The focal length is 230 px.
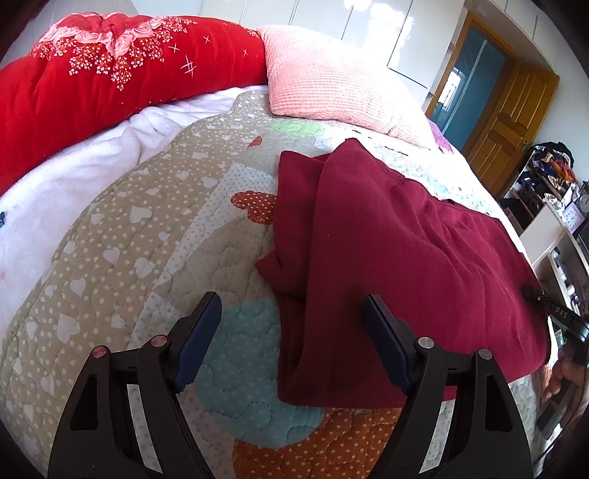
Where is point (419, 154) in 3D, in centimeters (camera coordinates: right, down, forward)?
(27.7, -18.5, 40.8)

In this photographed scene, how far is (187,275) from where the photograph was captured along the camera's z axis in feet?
0.419

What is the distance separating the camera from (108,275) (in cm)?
10.6

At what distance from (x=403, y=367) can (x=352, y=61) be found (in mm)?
471

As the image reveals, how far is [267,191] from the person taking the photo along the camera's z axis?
0.201 m

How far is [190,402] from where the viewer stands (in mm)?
81

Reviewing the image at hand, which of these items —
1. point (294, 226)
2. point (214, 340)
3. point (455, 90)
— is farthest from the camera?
point (455, 90)

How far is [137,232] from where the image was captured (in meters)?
0.133

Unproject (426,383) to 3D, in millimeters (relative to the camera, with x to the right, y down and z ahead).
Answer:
(42, 44, 50)

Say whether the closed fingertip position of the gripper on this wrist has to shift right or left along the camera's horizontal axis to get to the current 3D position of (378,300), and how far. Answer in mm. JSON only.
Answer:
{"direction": "right", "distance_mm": 43}

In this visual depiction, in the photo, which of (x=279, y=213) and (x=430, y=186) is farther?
(x=430, y=186)

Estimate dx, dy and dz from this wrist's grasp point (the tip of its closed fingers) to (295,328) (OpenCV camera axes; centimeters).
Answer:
(0.3, 1.2, -1.5)

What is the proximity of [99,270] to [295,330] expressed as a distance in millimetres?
128

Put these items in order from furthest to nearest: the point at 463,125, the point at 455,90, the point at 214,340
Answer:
the point at 463,125 > the point at 455,90 > the point at 214,340

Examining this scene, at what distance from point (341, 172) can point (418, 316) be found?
0.122m

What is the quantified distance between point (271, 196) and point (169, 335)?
0.483 feet

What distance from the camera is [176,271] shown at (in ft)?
0.416

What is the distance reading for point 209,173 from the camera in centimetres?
19.5

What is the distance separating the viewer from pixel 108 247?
11.7 centimetres

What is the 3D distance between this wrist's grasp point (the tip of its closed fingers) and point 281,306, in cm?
0.7

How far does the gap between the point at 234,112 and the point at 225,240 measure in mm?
251

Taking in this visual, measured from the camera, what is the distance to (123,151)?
192 millimetres

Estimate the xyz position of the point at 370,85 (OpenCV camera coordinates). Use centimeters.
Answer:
(14.9, -28.8, 33.1)

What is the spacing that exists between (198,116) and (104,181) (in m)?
0.183

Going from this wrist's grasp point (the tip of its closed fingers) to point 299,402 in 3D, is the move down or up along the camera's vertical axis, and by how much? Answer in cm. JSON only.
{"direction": "down", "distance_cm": 4.0}

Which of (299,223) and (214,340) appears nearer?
(214,340)

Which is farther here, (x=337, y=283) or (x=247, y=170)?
(x=247, y=170)
